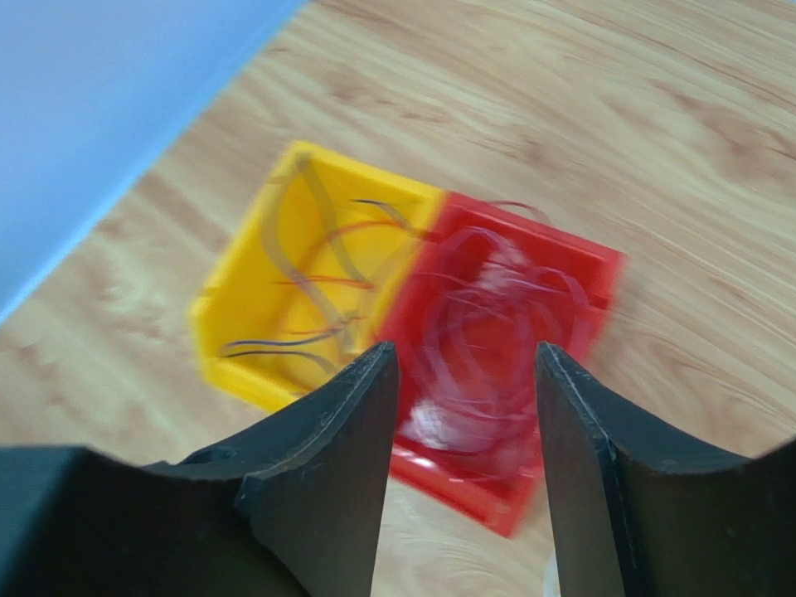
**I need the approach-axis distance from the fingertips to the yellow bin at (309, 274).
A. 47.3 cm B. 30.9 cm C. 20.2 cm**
C.

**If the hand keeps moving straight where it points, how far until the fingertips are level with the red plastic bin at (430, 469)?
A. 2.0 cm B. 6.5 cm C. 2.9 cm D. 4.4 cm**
D.

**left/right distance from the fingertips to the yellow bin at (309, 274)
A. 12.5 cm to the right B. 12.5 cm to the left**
B.

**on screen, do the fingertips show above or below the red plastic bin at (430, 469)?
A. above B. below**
A.

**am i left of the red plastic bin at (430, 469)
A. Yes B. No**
B.

